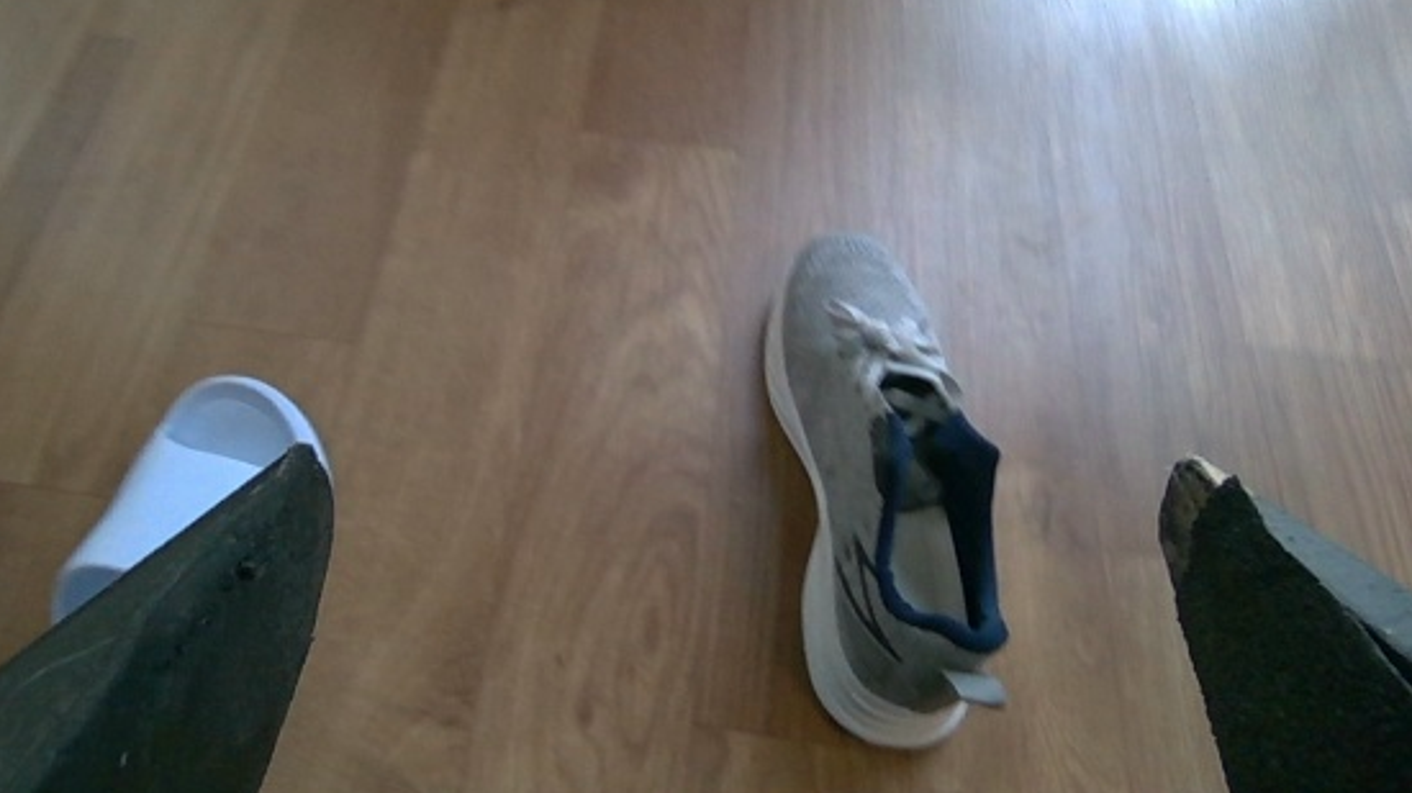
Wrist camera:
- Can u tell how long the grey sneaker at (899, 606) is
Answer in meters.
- Roughly 0.260 m
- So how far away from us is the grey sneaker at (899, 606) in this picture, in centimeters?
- Roughly 42.3 cm
